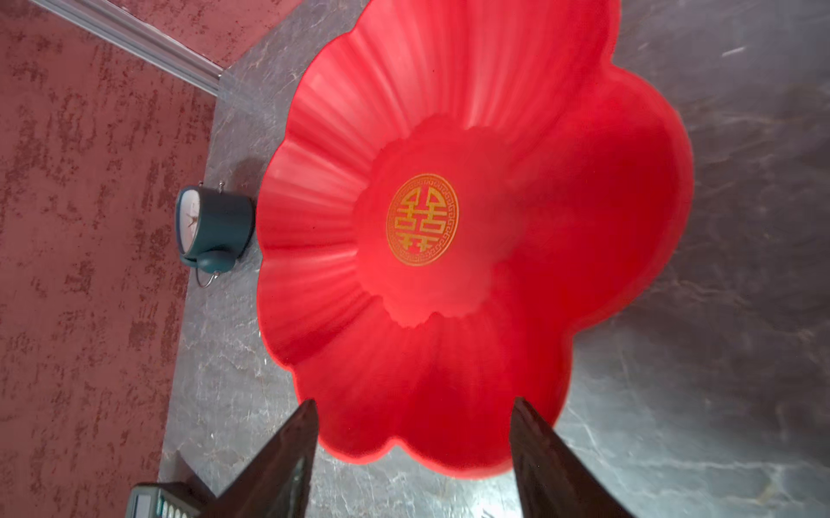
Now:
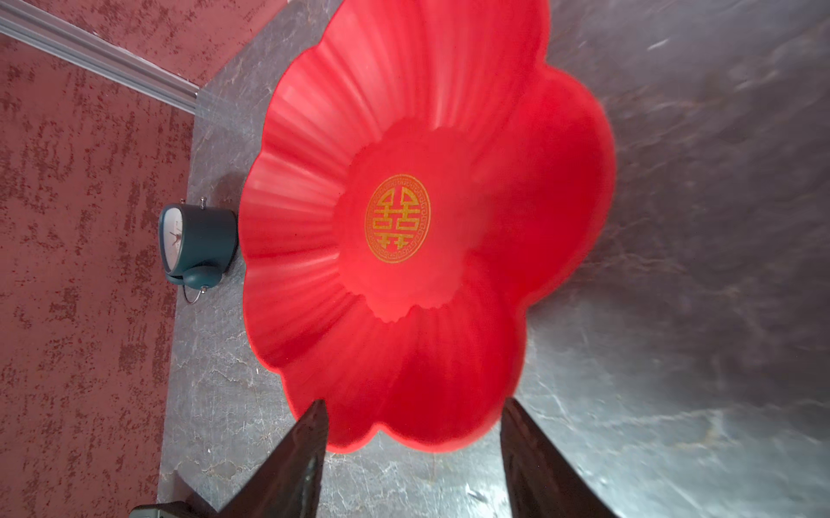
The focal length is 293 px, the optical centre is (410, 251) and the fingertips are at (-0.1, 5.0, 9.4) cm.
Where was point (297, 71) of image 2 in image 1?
[326, 58]
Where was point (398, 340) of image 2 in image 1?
[416, 348]
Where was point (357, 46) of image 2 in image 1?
[391, 36]
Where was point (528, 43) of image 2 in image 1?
[589, 40]
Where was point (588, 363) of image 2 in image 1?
[626, 394]
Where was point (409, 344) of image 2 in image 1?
[428, 353]
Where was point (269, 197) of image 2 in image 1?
[289, 188]
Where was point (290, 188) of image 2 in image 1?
[311, 179]
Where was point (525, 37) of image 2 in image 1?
[586, 33]
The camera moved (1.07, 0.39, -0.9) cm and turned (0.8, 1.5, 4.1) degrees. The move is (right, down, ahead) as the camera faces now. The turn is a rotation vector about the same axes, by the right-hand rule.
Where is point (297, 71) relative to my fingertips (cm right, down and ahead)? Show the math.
Same point in image 1: (326, 58)
Lens distortion: small
Without the rotation = (326, 58) rotated by (-0.8, -1.5, -4.1) degrees = (305, 69)
Shift in x = 305 − 297 = 8 px, too small to triangulate
Estimated depth ≈ 21.9 cm
Right of the camera ≈ -8.5 cm
Down from the camera ≈ -12.7 cm
From the fingertips = (right, down, depth) − fingertips = (-8.5, -12.7, 21.9) − (-0.1, 5.0, 9.4) = (-8.4, -17.7, 12.5) cm
Between the fingers? no
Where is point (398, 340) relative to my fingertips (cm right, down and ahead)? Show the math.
Same point in image 1: (416, 348)
Lens distortion: small
Without the rotation = (416, 348) rotated by (-0.8, -1.5, -4.1) degrees = (415, 352)
Shift in x = 415 − 398 = 17 px
Pixels from centre = 415 − 410 = 5 px
Depth = (focal length × move right − pixels from centre × move ahead) / shift = (293 × 1.07 − 5 × (-0.9)) / 17 = (313.51 − (-4.5)) / 17 = 318.01 / 17 = 18.7 cm
Right of the camera ≈ -0.7 cm
Down from the camera ≈ 5.3 cm
From the fingertips = (right, down, depth) − fingertips = (-0.7, 5.3, 18.7) − (-0.1, 5.0, 9.4) = (-0.6, 0.3, 9.3) cm
Between the fingers? no
